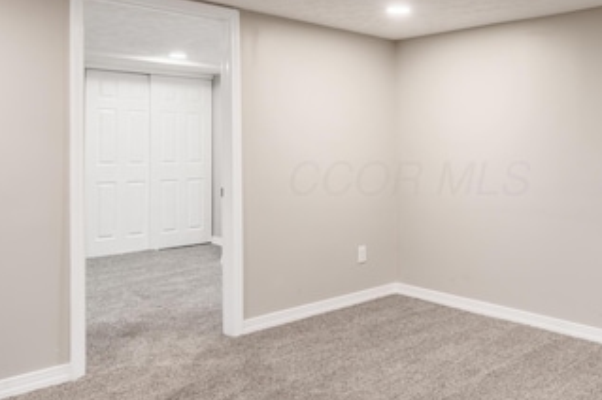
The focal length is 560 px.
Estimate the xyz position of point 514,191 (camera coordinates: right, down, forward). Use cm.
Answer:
(160, -6, 398)

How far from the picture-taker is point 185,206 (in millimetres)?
7631

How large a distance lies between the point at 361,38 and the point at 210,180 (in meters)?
3.75

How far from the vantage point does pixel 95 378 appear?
135 inches

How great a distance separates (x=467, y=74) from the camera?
423 cm

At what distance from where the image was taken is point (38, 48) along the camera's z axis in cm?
327

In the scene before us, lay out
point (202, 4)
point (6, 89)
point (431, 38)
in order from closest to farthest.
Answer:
point (6, 89), point (202, 4), point (431, 38)

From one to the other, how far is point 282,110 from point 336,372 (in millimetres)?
1923

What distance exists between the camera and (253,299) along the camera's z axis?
13.5 ft

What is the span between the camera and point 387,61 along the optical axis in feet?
15.7

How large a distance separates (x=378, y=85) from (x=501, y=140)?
3.96 feet

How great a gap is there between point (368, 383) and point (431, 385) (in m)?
0.34

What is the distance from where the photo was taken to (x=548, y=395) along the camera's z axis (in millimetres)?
2751

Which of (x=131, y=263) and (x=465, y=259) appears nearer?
(x=465, y=259)

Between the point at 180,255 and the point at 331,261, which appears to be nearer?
the point at 331,261

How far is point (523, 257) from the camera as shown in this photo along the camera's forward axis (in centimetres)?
394

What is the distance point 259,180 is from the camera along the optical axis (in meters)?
4.12

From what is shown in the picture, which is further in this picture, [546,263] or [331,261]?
[331,261]

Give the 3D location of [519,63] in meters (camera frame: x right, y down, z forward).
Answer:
(1.60, -1.01, 3.86)

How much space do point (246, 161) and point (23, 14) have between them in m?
1.51

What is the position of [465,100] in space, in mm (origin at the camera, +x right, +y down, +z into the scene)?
(1305, -787, 4260)

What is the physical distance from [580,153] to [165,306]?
343cm

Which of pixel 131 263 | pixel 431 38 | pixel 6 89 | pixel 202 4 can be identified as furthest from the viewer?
pixel 131 263
